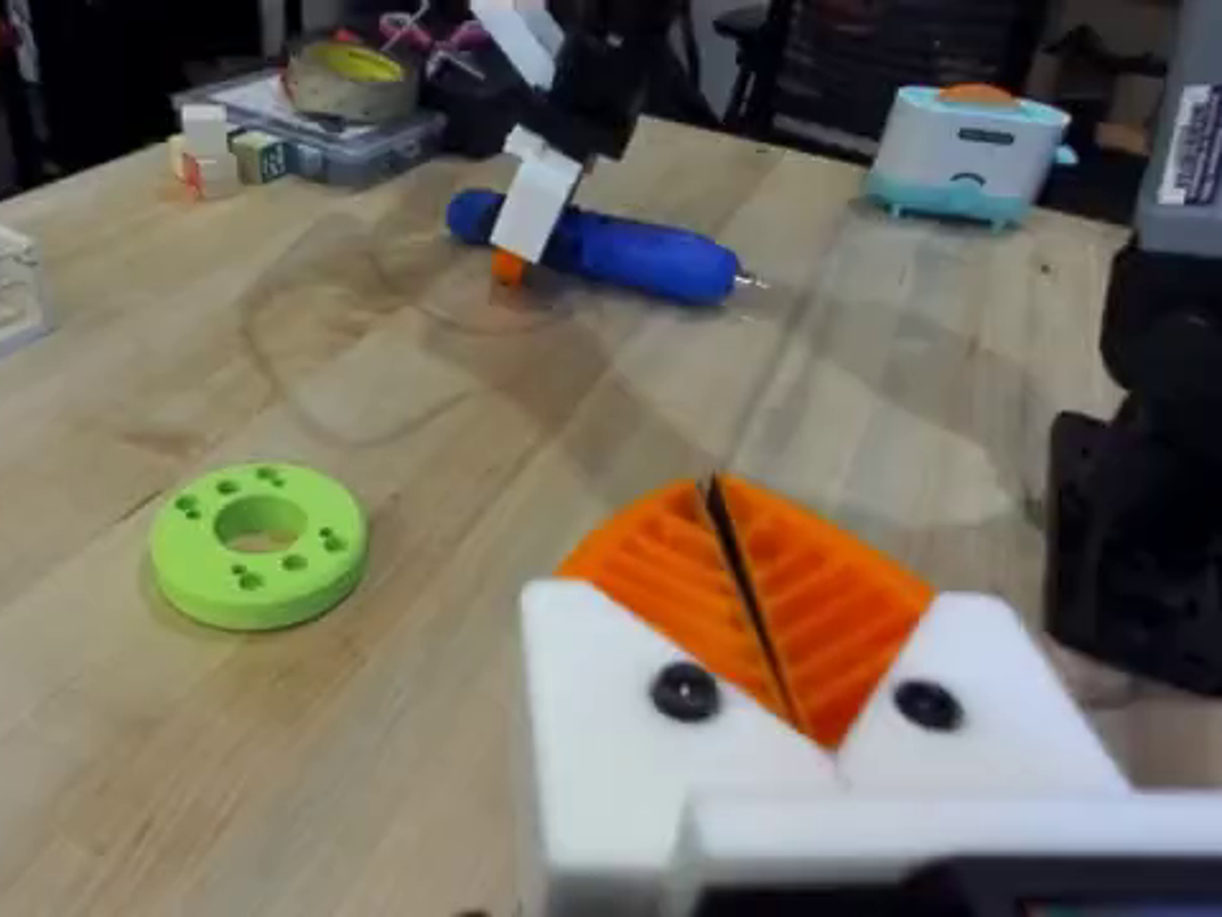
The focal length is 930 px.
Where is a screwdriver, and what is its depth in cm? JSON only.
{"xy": [653, 258], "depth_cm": 60.3}
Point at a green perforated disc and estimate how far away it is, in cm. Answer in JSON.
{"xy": [263, 526], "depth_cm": 40.6}
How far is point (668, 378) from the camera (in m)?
0.547
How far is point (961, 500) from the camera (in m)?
0.476
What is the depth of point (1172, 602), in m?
0.409
